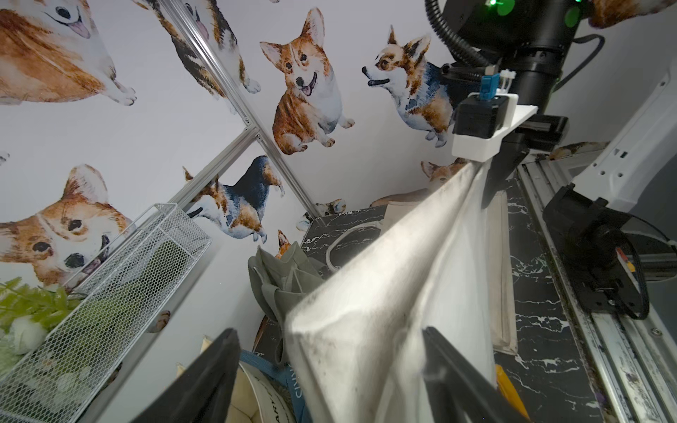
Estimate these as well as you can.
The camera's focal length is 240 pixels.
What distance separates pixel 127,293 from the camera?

roughly 0.403 m

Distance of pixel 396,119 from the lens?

roughly 0.693 m

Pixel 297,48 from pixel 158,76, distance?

roughly 0.372 m

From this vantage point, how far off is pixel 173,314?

roughly 0.557 m

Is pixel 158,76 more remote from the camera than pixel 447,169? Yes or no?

no

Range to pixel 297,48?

roughly 0.656 m

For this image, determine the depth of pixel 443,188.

roughly 0.178 m

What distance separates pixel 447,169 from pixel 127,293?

roughly 0.825 m

